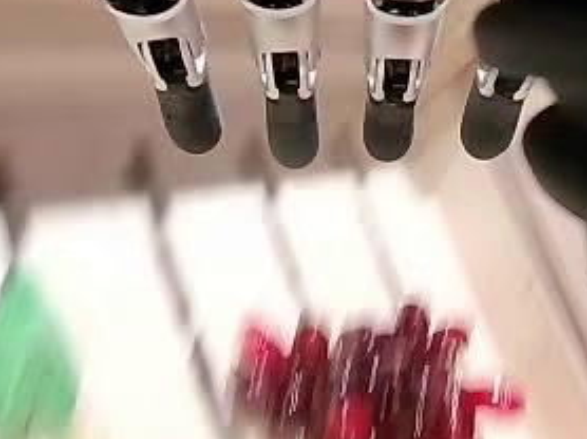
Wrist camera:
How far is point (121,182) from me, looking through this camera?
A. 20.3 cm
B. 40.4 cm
B.
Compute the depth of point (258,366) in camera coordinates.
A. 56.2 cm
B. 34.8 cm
B.
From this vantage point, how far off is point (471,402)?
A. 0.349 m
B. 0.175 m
A.
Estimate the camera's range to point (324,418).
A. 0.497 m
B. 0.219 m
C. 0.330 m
C.
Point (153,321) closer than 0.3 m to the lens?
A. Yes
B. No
B.
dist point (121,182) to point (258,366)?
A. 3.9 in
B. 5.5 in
B.
